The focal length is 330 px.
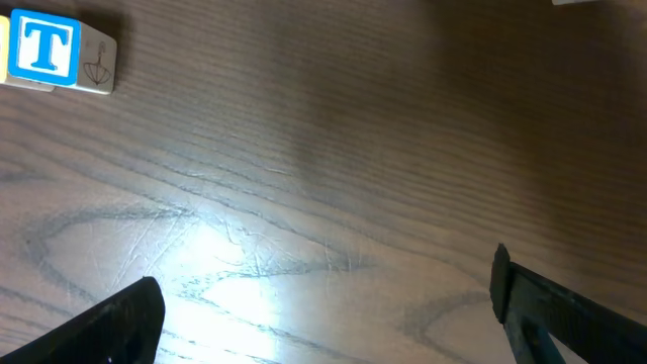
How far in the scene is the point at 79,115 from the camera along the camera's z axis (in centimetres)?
18.1

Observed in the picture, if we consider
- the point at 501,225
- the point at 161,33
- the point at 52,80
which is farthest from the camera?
the point at 501,225

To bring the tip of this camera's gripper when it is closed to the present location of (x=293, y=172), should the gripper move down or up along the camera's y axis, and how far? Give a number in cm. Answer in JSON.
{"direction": "up", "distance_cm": 3.9}

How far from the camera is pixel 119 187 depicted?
18.7 cm

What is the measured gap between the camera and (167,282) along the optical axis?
19.5 centimetres

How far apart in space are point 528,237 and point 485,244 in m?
0.027

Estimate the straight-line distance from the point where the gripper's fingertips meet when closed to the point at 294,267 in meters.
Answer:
0.106

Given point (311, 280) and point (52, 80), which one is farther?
point (311, 280)

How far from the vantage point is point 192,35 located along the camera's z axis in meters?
0.178

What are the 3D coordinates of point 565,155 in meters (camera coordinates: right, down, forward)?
(0.149, -0.015, 0.197)

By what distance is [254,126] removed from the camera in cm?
18.6

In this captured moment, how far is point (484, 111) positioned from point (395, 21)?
0.073 meters

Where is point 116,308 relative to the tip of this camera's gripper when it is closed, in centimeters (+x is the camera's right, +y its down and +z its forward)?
(-4.6, -0.5, -2.0)

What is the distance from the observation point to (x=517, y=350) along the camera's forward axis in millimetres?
85

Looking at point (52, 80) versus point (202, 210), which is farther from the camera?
point (202, 210)

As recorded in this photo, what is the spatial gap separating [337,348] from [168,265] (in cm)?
11.6

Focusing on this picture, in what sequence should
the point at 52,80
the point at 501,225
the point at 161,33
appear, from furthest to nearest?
1. the point at 501,225
2. the point at 161,33
3. the point at 52,80

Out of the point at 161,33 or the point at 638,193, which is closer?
the point at 161,33

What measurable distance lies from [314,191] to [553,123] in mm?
148

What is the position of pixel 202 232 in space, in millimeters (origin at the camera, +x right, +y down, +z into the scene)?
(-69, 30, 192)

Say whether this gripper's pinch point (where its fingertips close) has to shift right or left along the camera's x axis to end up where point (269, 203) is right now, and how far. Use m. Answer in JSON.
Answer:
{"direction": "left", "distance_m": 0.029}

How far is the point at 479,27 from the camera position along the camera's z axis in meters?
0.185

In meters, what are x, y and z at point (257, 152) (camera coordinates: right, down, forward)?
(-0.036, -0.016, 0.188)

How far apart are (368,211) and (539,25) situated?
145 mm

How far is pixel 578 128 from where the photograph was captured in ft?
0.641

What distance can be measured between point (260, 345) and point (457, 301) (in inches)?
4.98

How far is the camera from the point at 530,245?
203 mm
